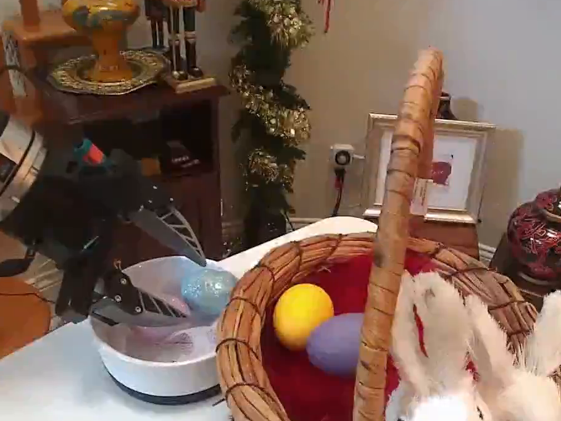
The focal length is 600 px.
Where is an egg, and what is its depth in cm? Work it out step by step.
Position in the image: (303, 307)
Endpoints: (277, 338), (321, 288)
Apparent span = √((321 − 277)² + (338 − 288)²) = 67 px
Real span ≈ 4.6 cm
Distance from the camera = focal length × real span / apparent span = 600 × 4.6 / 67 = 41.2 cm
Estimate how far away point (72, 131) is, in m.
1.124
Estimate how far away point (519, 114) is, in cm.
153.8
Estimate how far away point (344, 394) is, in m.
0.386
